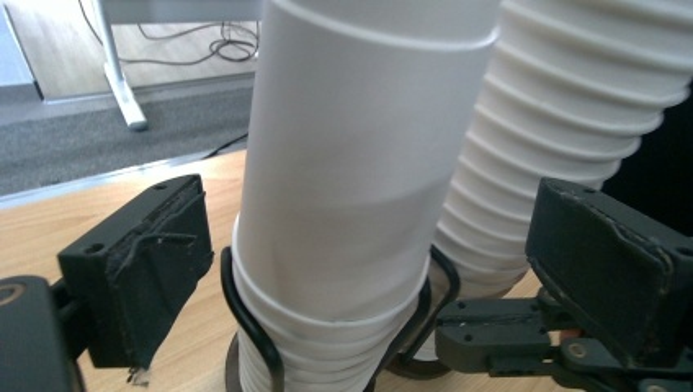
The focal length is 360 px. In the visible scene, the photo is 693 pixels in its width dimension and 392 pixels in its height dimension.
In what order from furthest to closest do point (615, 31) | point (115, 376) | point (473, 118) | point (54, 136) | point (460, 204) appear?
point (54, 136)
point (115, 376)
point (460, 204)
point (473, 118)
point (615, 31)

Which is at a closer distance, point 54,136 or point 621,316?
point 621,316

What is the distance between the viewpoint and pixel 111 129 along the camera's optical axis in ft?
4.304

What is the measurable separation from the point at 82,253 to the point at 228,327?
232 millimetres

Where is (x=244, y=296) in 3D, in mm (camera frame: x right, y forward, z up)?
(-42, 146, -41)

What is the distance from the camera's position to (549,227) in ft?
0.265

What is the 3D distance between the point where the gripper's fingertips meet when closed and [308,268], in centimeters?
3.5

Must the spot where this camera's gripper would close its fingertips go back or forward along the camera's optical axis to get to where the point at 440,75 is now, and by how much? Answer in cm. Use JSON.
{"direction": "back", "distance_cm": 2.3}

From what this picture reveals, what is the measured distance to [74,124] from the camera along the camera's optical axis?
1288 mm

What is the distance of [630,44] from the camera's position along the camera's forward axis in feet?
0.388

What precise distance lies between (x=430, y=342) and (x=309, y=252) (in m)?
0.177

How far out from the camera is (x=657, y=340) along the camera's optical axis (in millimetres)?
61

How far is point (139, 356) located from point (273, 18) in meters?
0.080

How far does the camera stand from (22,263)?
27.2 cm

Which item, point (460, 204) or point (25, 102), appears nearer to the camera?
point (460, 204)

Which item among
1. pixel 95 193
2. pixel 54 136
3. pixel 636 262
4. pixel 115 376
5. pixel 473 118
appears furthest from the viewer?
pixel 54 136

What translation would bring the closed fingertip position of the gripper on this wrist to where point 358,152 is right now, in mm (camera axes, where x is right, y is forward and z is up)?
(-1, -14, 7)

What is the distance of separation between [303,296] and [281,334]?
0.086 feet

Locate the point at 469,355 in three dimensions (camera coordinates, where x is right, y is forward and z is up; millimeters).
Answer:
(47, 135, -61)

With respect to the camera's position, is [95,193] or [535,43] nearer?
[535,43]

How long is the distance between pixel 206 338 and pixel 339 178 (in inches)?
8.72

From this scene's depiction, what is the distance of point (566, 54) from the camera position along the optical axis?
0.126 m

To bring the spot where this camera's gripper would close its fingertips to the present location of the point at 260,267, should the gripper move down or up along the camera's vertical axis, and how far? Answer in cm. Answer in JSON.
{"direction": "down", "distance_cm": 3.0}

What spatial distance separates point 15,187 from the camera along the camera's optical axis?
3.456ft

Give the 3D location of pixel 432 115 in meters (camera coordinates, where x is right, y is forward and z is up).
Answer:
(0.022, 0.091, 0.021)

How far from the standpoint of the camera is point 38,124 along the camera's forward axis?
1.249m
